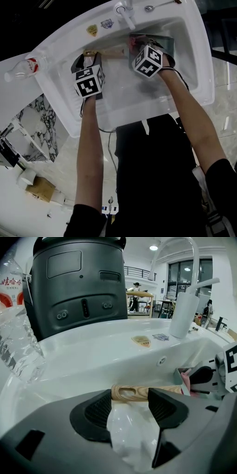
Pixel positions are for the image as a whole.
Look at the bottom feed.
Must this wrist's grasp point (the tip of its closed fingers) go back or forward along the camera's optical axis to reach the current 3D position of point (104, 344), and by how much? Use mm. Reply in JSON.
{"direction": "forward", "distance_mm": 26}

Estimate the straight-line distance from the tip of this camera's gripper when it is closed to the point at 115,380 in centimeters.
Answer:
3.6

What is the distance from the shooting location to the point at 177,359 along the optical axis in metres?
0.15

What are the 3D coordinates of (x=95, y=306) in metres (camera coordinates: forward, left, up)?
(0.311, 0.122, 0.248)

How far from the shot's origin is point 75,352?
123mm

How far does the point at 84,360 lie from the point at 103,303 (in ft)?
1.15

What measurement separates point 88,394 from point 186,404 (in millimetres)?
100

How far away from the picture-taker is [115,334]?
15.6 cm

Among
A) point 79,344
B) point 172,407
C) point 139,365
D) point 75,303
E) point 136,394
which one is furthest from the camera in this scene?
point 75,303

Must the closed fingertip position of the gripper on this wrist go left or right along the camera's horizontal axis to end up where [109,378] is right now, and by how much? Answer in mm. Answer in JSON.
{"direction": "left", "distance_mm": 42}

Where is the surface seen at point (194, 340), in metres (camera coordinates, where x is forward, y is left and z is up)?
(0.133, -0.223, 0.048)

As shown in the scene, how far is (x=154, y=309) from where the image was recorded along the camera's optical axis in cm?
293.2

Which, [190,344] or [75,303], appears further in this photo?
[75,303]

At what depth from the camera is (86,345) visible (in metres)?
0.14

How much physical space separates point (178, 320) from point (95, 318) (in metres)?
0.37

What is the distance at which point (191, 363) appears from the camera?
199mm

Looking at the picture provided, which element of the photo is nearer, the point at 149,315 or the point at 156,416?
the point at 156,416

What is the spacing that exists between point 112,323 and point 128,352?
0.08 metres

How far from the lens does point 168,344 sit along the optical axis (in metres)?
0.12

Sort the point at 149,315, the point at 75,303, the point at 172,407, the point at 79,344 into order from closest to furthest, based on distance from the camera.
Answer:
the point at 172,407, the point at 79,344, the point at 75,303, the point at 149,315

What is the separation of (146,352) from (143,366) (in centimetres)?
2.8

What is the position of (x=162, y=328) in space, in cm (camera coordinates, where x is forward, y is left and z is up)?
(17.5, -12.9, 8.3)

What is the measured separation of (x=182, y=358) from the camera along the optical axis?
0.501 feet

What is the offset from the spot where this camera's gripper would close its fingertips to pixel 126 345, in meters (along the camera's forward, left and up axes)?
(0.021, 0.013, 0.072)

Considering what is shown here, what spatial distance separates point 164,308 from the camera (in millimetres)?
2140

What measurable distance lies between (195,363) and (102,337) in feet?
1.29
